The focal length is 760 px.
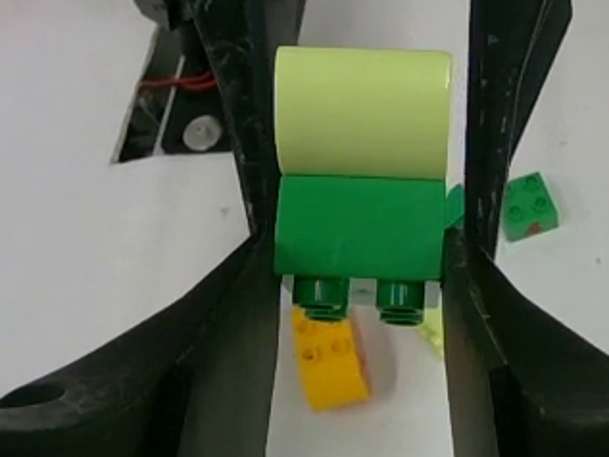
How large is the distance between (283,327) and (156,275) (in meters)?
0.102

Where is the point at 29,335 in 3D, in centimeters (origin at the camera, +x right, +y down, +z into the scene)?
(-17.9, 6.9, 53.2)

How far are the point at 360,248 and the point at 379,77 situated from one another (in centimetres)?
3.2

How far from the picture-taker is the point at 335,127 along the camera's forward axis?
5.48 inches

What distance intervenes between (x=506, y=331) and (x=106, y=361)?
0.047m

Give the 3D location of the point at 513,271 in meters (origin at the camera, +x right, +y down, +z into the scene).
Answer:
(0.125, 0.026, 0.448)

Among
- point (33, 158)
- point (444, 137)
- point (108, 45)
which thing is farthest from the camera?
point (108, 45)

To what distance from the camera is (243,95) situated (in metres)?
0.151

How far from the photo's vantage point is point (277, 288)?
0.461ft

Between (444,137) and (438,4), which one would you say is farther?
(438,4)

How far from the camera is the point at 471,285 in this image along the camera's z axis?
0.111 metres

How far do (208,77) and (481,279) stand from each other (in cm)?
49.9

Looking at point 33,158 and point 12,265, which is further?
point 33,158

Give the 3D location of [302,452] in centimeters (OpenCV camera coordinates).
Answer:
(0.0, 12.3, 43.8)

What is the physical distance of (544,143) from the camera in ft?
1.578

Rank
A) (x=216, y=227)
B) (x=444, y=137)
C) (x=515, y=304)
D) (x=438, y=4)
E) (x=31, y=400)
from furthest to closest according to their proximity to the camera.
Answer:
(x=438, y=4)
(x=216, y=227)
(x=444, y=137)
(x=515, y=304)
(x=31, y=400)

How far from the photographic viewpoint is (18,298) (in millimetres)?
549

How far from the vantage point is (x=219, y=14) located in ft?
0.479

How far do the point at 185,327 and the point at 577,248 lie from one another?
0.385 metres

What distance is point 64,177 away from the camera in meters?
0.591

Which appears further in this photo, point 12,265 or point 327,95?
point 12,265

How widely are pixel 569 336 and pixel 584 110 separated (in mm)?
431

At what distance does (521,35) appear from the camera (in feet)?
0.450
